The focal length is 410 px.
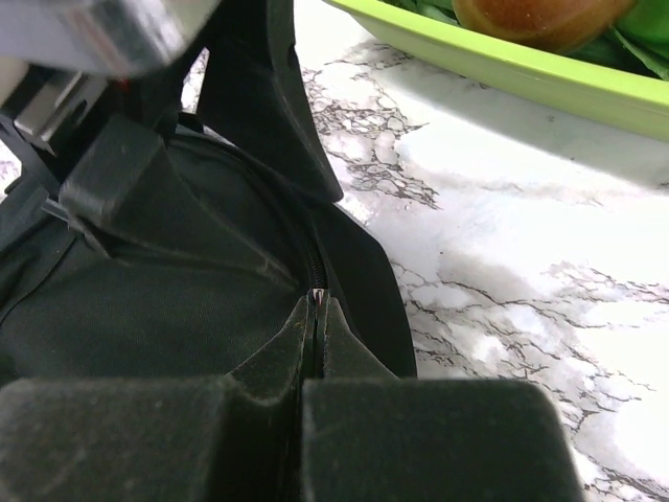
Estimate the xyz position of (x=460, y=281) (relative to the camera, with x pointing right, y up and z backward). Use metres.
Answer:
(0.073, -0.017, -0.242)

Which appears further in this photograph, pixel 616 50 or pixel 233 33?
pixel 616 50

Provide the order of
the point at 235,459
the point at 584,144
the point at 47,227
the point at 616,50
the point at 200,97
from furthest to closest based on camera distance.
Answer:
1. the point at 47,227
2. the point at 584,144
3. the point at 616,50
4. the point at 200,97
5. the point at 235,459

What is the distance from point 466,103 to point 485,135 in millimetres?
26

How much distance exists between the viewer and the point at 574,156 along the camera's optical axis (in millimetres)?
228

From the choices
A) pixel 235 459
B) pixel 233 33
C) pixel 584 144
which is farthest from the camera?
pixel 584 144

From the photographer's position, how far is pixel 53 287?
0.267 metres

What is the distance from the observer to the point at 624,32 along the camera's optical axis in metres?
0.183

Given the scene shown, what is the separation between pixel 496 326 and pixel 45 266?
28.9 cm

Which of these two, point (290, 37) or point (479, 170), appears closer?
point (290, 37)

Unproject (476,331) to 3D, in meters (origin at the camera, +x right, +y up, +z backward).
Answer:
(0.079, -0.044, -0.234)

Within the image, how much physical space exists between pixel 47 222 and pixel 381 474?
315 millimetres

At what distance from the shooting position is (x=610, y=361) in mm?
205

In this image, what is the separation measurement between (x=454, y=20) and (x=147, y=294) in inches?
9.72

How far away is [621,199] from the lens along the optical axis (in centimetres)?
21.5

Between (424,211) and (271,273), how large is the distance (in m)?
0.125

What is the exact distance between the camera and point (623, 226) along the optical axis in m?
0.212

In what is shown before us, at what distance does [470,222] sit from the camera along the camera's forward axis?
0.246m

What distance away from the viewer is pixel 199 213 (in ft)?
0.398

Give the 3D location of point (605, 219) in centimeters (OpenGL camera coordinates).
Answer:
(14.3, 1.8, -21.6)

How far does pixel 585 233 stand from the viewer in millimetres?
219

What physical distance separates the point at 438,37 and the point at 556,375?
180mm

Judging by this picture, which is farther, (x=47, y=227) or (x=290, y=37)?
(x=47, y=227)
